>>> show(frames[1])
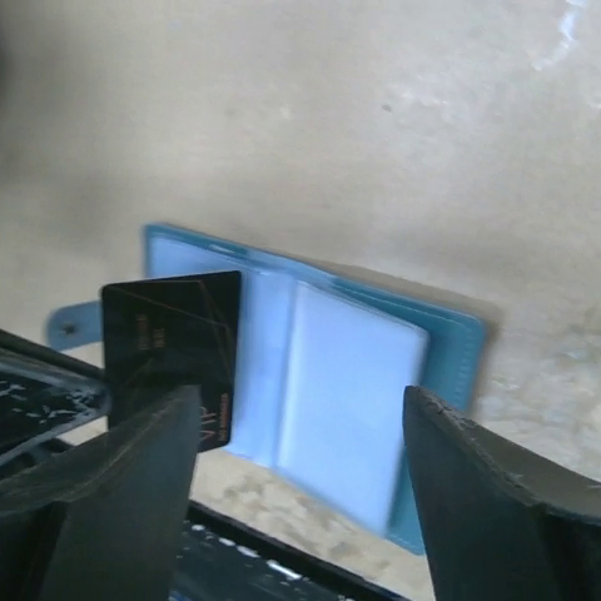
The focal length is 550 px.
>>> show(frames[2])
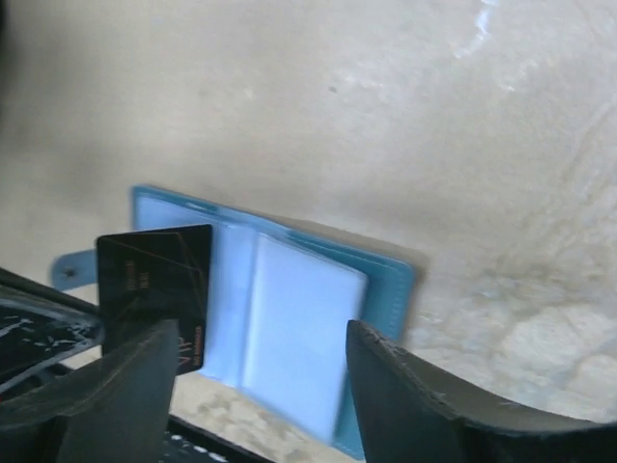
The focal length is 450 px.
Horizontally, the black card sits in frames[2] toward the left.
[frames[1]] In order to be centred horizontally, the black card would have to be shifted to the right.
